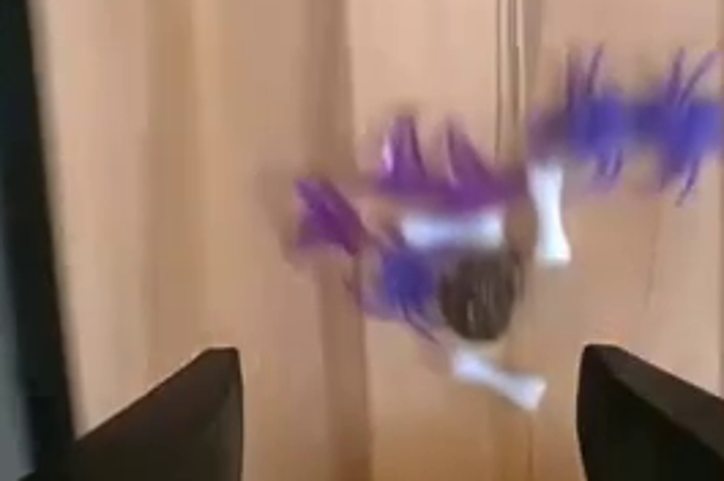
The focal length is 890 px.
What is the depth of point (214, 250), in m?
0.247
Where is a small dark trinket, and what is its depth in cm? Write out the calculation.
Pixel: (482, 277)
Opposite edges: (479, 255), (479, 340)
Span in the image = 340 - 255 = 85 px
True span ~ 2.2 cm
Depth = focal length * true span / span in the image = 890 * 2.2 / 85 = 23.0 cm
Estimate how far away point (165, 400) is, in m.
0.087
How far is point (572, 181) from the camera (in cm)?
21.1
